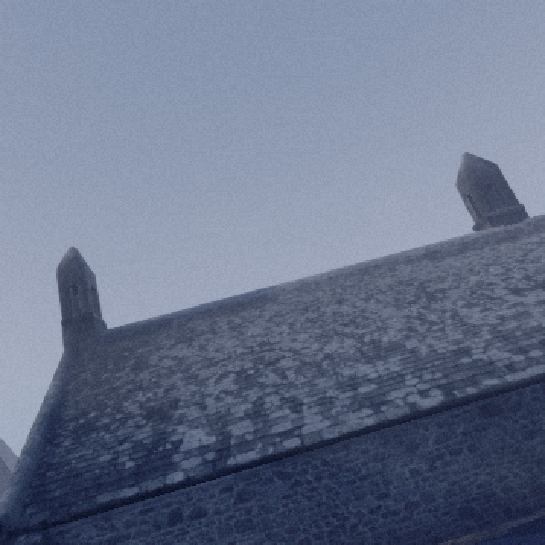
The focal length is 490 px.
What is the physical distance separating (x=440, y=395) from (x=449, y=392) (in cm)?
26

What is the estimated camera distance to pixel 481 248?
69.3ft

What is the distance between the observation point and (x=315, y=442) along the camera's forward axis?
1256 centimetres

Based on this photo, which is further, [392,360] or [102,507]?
[392,360]

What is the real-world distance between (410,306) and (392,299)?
904 millimetres

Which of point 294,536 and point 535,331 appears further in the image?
point 535,331

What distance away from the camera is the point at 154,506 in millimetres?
12065

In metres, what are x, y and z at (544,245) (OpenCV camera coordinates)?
(10.77, -1.09, 20.32)

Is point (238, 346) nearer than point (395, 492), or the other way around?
point (395, 492)

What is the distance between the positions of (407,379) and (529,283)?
6742 millimetres

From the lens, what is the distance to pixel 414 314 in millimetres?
17020

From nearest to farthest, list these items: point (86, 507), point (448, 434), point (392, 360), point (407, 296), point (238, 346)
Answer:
1. point (86, 507)
2. point (448, 434)
3. point (392, 360)
4. point (238, 346)
5. point (407, 296)

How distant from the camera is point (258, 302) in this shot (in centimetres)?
2002

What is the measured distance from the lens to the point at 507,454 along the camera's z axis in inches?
507

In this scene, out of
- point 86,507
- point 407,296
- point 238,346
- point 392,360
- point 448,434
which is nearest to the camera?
point 86,507

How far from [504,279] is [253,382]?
32.7 feet

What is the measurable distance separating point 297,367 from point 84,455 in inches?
262

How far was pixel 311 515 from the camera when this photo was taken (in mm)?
12179

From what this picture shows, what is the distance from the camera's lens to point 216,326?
735 inches

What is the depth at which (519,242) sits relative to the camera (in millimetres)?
21005

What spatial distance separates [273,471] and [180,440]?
2.72m

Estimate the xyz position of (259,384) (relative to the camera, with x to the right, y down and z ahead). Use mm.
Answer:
(-452, 3391, 15015)

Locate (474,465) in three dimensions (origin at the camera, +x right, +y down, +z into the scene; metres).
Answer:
(4.93, 4.75, 12.75)
